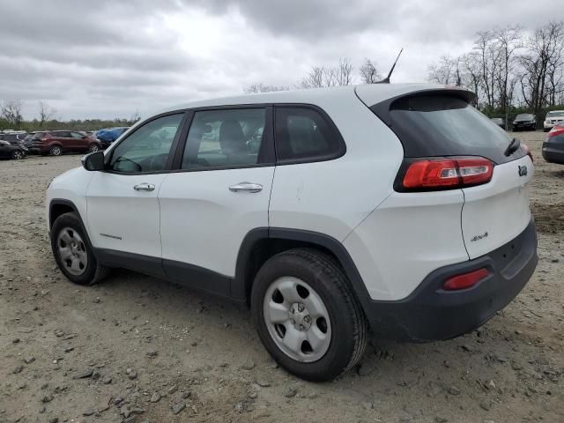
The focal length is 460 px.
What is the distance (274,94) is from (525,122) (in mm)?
41745

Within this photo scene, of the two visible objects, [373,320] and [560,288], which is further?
[560,288]

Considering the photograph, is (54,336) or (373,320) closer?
(373,320)

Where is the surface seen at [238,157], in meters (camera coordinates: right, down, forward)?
(-0.29, -0.36, 3.04)

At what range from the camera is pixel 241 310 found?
3.80m

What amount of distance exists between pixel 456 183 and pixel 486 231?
351 mm

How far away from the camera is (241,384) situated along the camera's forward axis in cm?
281

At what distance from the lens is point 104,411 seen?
2.59 meters

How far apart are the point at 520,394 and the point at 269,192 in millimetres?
1863

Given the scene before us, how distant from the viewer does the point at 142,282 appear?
4.52m

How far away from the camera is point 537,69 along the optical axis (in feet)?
175

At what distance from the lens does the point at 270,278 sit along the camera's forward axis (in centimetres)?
275

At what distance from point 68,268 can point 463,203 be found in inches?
148

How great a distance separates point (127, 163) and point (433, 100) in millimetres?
2468

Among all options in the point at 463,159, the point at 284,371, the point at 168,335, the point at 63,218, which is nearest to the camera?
the point at 463,159

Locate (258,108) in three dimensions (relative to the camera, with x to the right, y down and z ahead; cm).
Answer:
(-15, -68, 302)

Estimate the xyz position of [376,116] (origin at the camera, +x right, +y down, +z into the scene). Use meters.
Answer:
(0.51, -0.51, 2.46)

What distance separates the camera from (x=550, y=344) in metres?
3.13

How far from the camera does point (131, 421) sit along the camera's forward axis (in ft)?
8.22

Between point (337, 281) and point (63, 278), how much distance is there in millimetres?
3336

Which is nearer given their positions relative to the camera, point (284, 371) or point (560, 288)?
point (284, 371)

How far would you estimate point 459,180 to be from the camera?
2.25 metres

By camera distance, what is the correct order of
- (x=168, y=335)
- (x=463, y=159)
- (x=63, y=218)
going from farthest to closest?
1. (x=63, y=218)
2. (x=168, y=335)
3. (x=463, y=159)
